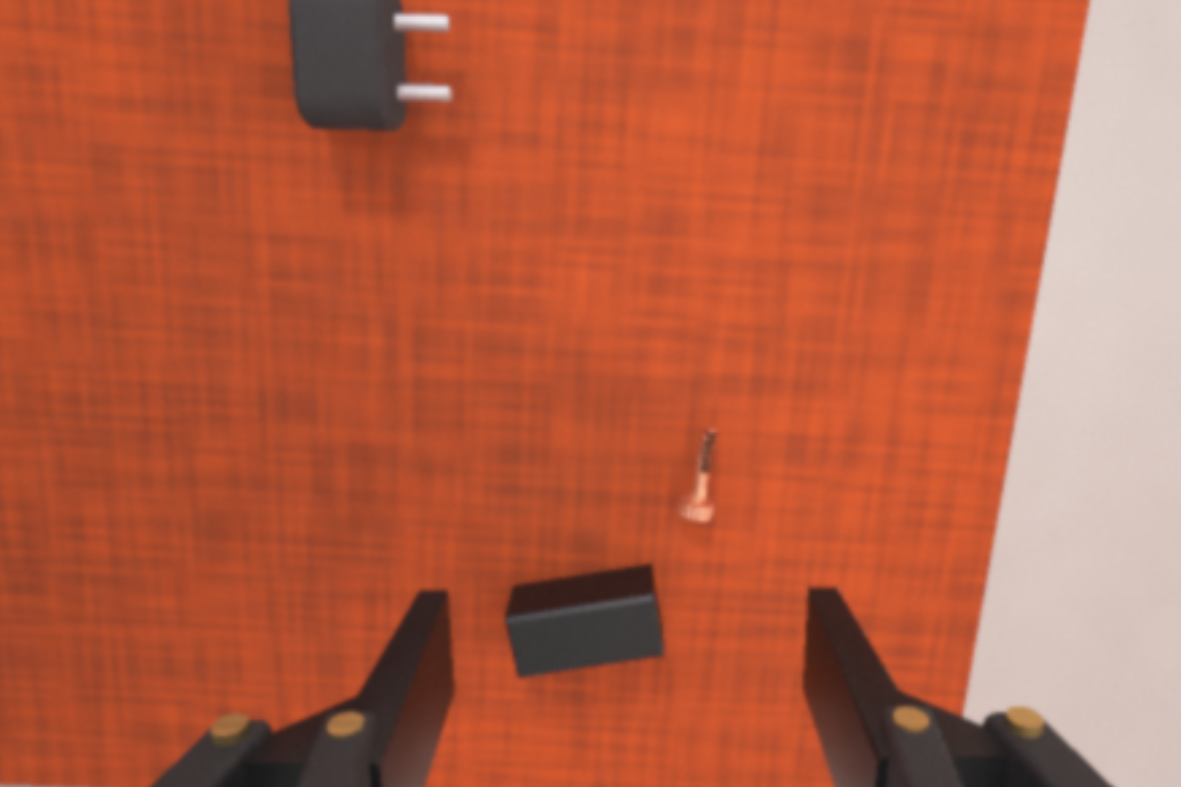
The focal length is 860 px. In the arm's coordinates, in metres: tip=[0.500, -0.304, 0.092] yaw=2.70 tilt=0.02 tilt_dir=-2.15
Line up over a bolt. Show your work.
Bolt: at (699, 500)
Spot straight below the gripper: (626, 422)
Error right in the image ≈ 0.024 m
Error up in the image ≈ -0.025 m
Image right, in the arm's axes = (cos(yaw), sin(yaw)) = (cos(2.70), sin(2.70)) = (-0.904, 0.427)
Image up, in the arm's axes = (-sin(yaw), cos(yaw)) = (-0.427, -0.904)
Move = error right × image right + error up × image up = 0.024 × (-0.904, 0.427) + (-0.025) × (-0.427, -0.904) = (-0.011, 0.033) m
Goal = tip + move = (0.500, -0.304) + (-0.011, 0.033) = (0.489, -0.271) m
Length of the move = √((-0.011)² + 0.033²) = 0.035 m
Already lined up (within 0.02 m)? 0.035 ≥ 0.02, so no
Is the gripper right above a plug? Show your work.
Plug: at (355, 52)
Spot straight below the gripper: (626, 422)
Error right in the image ≈ -0.074 m
Error up in the image ≈ 0.113 m
Image right, in the arm's axes = (cos(yaw), sin(yaw)) = (cos(2.70), sin(2.70)) = (-0.904, 0.427)
Image up, in the arm's axes = (-sin(yaw), cos(yaw)) = (-0.427, -0.904)
Move = error right × image right + error up × image up = -0.074 × (-0.904, 0.427) + 0.113 × (-0.427, -0.904) = (0.019, -0.134) m
Goal = tip + move = (0.500, -0.304) + (0.019, -0.134) = (0.519, -0.438) m
Length of the move = √(0.019² + (-0.134)²) = 0.135 m
Lined up (within 0.02 m)? 0.135 ≥ 0.02, so no
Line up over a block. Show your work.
Block: at (583, 621)
Spot straight below the gripper: (626, 422)
Error right in the image ≈ -0.015 m
Error up in the image ≈ -0.060 m
Image right, in the arm's axes = (cos(yaw), sin(yaw)) = (cos(2.70), sin(2.70)) = (-0.904, 0.427)
Image up, in the arm's axes = (-sin(yaw), cos(yaw)) = (-0.427, -0.904)
Move = error right × image right + error up × image up = -0.015 × (-0.904, 0.427) + (-0.060) × (-0.427, -0.904) = (0.039, 0.048) m
Goal = tip + move = (0.500, -0.304) + (0.039, 0.048) = (0.539, -0.256) m
Length of the move = √(0.039² + 0.048²) = 0.062 m
Already lined up (within 0.02 m)? 0.062 ≥ 0.02, so no
